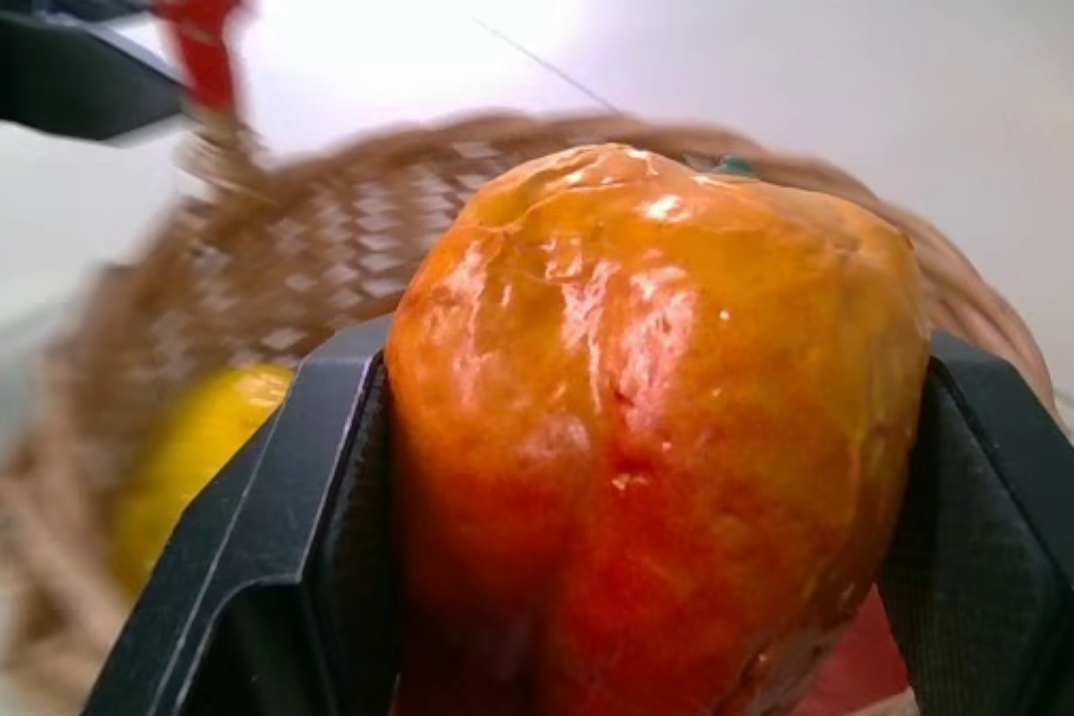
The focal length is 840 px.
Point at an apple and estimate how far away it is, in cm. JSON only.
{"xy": [655, 476], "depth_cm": 6.3}
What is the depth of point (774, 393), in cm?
6.4
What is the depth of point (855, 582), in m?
0.070
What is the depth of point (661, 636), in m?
0.064
